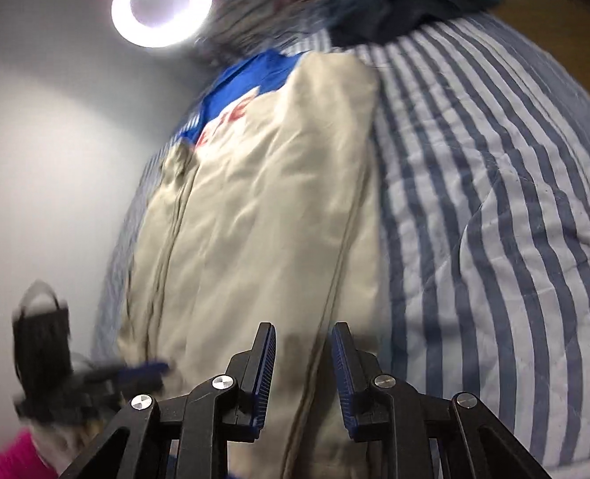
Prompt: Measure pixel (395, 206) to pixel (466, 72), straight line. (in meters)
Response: 0.174 m

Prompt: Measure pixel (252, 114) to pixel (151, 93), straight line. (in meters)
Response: 0.801 m

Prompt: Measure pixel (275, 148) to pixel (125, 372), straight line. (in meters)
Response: 0.258 m

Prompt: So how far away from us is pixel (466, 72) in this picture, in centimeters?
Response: 18.9 cm

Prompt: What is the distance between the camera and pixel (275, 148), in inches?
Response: 10.4 in

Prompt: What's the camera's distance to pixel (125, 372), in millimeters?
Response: 186 mm

